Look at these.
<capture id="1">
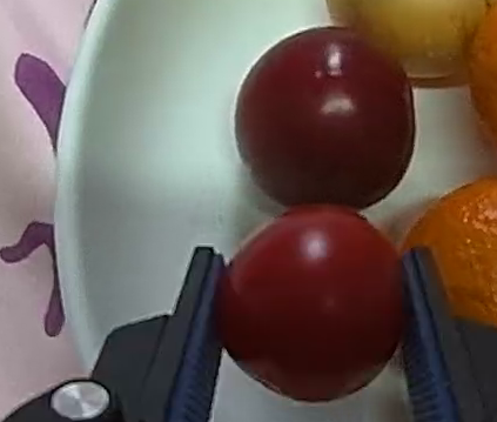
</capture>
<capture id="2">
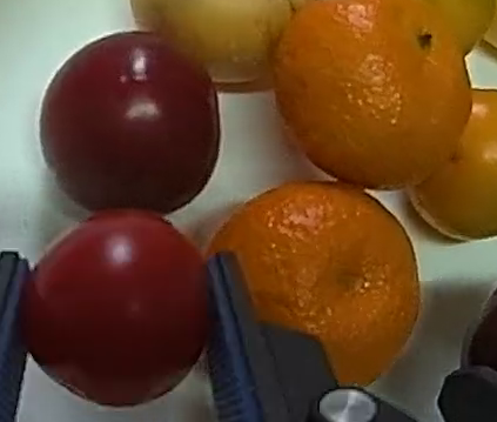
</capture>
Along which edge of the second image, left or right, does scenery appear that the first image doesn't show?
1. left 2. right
2.
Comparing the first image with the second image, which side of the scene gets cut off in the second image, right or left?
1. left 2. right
1.
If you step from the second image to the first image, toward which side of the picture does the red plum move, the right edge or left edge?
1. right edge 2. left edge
1.
